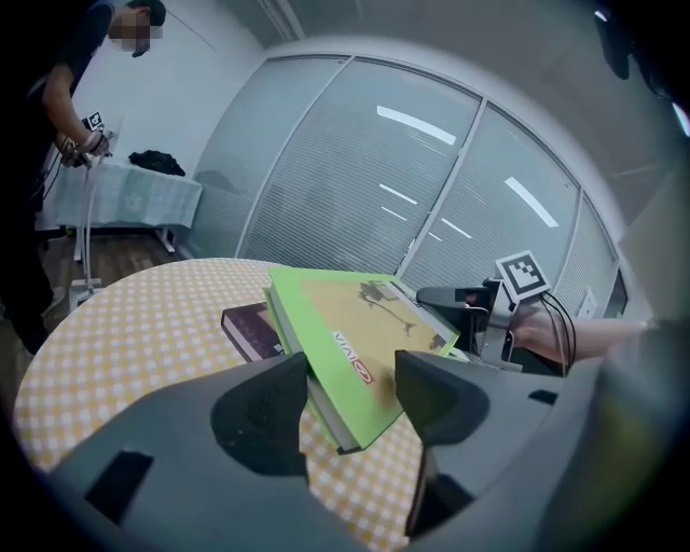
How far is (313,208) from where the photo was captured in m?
0.962

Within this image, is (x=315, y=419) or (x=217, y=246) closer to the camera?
(x=315, y=419)

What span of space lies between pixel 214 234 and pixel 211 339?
1453 mm

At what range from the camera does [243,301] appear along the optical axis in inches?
11.13

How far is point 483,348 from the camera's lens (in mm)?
179

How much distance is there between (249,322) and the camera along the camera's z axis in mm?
207

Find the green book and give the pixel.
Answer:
(356,323)

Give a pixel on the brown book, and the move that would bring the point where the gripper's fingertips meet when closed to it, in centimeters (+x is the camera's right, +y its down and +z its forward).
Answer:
(251,325), offset (-14.4, 1.7, 9.6)

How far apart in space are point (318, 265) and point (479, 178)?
1.140m

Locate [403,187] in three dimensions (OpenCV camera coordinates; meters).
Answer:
(0.322, -0.508, 0.841)

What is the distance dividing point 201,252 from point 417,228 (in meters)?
1.819

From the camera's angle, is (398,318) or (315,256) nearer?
(398,318)

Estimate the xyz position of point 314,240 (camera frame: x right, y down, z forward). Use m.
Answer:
(-0.208, -0.214, 0.988)

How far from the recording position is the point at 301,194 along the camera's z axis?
0.964 m

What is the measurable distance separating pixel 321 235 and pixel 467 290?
877 mm

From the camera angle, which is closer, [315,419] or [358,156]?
[315,419]

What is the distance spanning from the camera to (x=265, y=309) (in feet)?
0.819

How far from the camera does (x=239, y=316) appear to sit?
0.206 metres

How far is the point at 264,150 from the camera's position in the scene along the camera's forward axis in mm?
968
